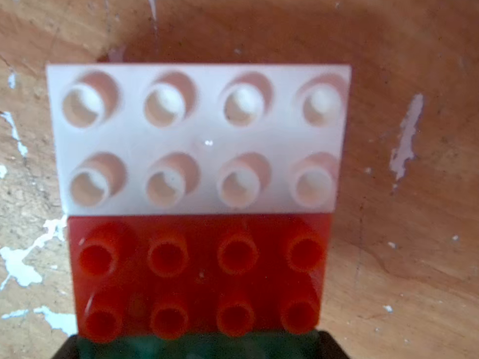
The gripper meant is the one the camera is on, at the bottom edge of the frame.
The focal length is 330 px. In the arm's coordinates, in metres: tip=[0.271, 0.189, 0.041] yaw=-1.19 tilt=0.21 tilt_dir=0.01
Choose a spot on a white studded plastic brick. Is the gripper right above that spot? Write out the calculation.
White studded plastic brick: at (178, 140)
Where the gripper would land: (202, 352)
Error right in the image ≈ -0.006 m
Error up in the image ≈ 0.058 m
Image right, in the arm's axes = (cos(yaw), sin(yaw)) = (cos(-1.19), sin(-1.19)) = (0.372, -0.928)
Image up, in the arm's axes = (-sin(yaw), cos(yaw)) = (0.928, 0.372)
Move = error right · image right + error up · image up = -0.006 · (0.372, -0.928) + 0.058 · (0.928, 0.372) = (0.052, 0.027) m
Goal = tip + move = (0.271, 0.189) + (0.052, 0.027) = (0.323, 0.216) m
Distance to move = √(0.052² + 0.027²) = 0.059 m
Lined up (within 0.02 m)? 0.059 ≥ 0.02, so no
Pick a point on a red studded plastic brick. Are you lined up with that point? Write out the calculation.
Red studded plastic brick: at (149, 296)
Where the gripper would land: (202, 352)
Error right in the image ≈ -0.014 m
Error up in the image ≈ 0.023 m
Image right, in the arm's axes = (cos(yaw), sin(yaw)) = (cos(-1.19), sin(-1.19)) = (0.372, -0.928)
Image up, in the arm's axes = (-sin(yaw), cos(yaw)) = (0.928, 0.372)
Move = error right · image right + error up · image up = -0.014 · (0.372, -0.928) + 0.023 · (0.928, 0.372) = (0.016, 0.022) m
Goal = tip + move = (0.271, 0.189) + (0.016, 0.022) = (0.287, 0.211) m
Distance to move = √(0.016² + 0.022²) = 0.027 m
Lined up (within 0.02 m)? 0.027 ≥ 0.02, so no
